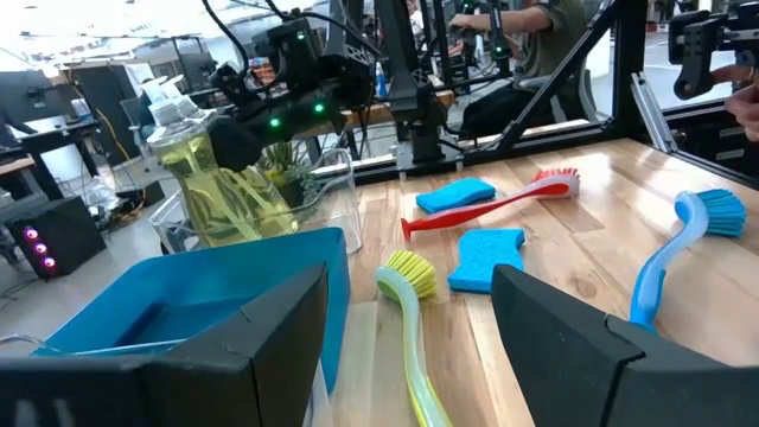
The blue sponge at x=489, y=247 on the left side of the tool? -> no
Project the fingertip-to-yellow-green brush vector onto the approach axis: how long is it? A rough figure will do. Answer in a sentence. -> The axial distance from the jaws to the yellow-green brush is 24 cm.
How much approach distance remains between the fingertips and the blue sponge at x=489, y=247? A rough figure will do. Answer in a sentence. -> The blue sponge at x=489, y=247 lies ahead of the gripper tips, along the gripper axis, by 30 cm.
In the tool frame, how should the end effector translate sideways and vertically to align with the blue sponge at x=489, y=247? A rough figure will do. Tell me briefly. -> The gripper should go 11 cm right and 13 cm down.
